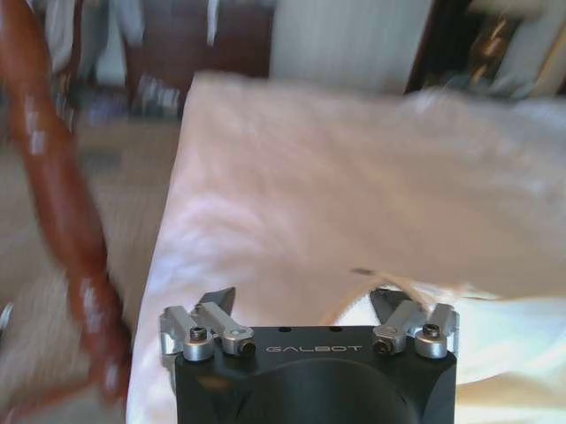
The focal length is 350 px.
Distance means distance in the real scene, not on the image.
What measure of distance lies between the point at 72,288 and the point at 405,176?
85.9 cm

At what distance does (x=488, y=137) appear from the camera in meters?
1.304

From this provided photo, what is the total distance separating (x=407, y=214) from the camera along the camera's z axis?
0.825 meters

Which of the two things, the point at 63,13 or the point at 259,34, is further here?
the point at 259,34

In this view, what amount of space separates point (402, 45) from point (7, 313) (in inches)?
143.37

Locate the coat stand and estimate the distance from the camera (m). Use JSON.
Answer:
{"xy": [62, 203], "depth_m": 0.538}

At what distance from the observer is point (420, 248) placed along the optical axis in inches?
28.44

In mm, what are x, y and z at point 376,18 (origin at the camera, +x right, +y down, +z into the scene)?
(846, -1845, 3208)

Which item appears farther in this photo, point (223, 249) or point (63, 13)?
point (63, 13)

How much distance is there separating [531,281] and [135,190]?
180.3 cm

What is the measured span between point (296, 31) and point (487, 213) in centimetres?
286.2

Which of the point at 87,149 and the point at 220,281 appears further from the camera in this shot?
the point at 87,149

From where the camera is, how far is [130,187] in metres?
1.920

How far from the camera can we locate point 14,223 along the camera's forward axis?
154.5 cm

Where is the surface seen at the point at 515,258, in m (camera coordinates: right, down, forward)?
(0.488, 0.088, 0.734)

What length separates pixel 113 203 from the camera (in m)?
1.767

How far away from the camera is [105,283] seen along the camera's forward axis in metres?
0.660

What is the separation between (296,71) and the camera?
131.98 inches
